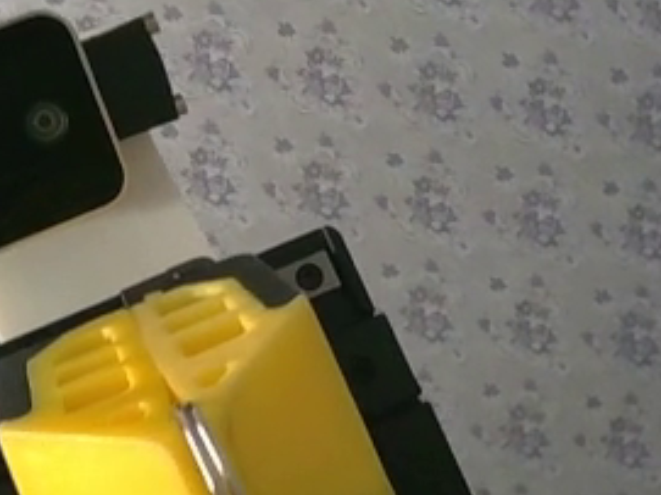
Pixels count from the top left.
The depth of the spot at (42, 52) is 18.3 cm.
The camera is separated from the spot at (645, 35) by 76.4 cm.
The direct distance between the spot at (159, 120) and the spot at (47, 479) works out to 9.4 cm.
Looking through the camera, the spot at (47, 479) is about 12.6 cm away.
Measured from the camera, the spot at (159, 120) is 20.0 cm away.
